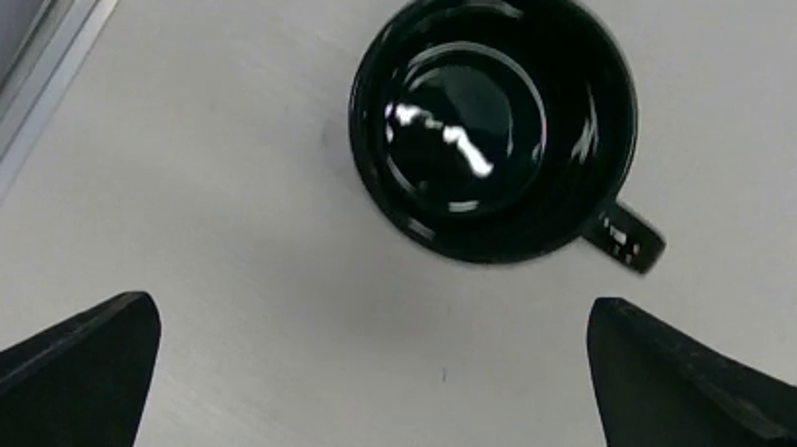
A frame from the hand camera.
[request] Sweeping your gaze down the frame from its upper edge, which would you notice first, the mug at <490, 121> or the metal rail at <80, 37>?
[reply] the metal rail
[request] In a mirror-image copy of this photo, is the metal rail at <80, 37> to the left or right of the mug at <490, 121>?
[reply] right
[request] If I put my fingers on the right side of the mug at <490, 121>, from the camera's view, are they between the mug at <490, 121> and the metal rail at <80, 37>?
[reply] no
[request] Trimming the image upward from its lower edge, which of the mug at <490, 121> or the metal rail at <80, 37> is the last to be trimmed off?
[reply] the metal rail
